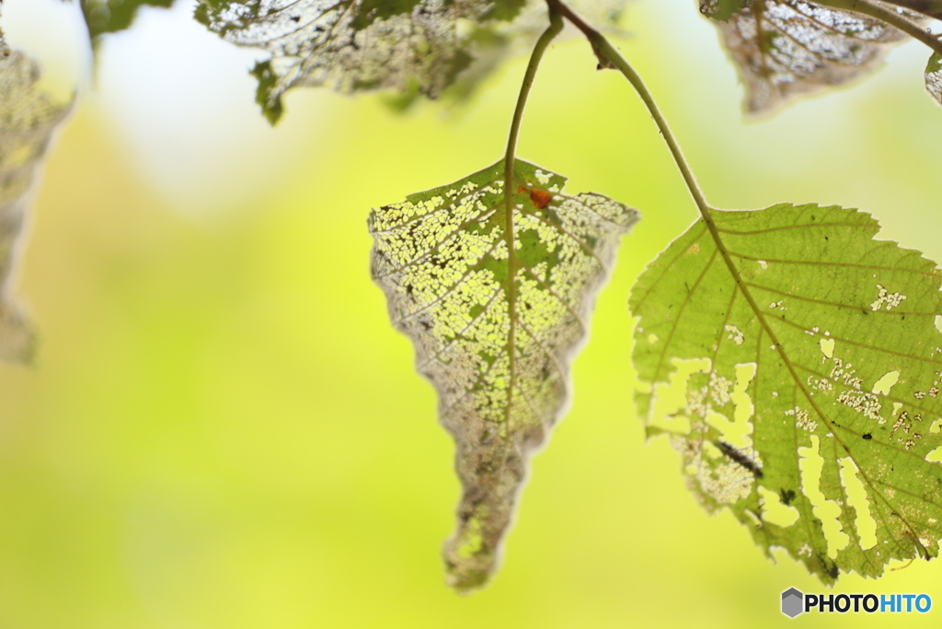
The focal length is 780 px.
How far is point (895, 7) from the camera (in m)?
0.082
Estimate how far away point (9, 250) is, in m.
0.110
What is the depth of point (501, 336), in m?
0.100
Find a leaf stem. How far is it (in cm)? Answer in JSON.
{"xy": [509, 199], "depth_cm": 9.3}
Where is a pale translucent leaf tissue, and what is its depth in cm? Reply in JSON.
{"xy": [494, 321], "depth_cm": 9.9}
